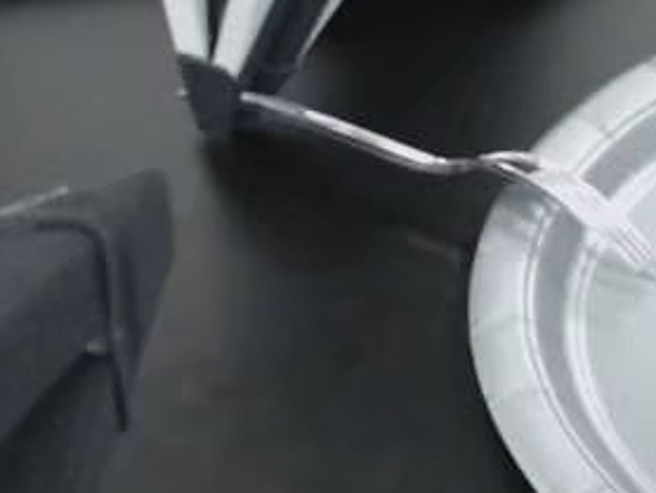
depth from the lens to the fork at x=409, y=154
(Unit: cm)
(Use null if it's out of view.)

49.5 centimeters

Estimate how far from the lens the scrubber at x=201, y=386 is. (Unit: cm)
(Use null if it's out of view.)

null

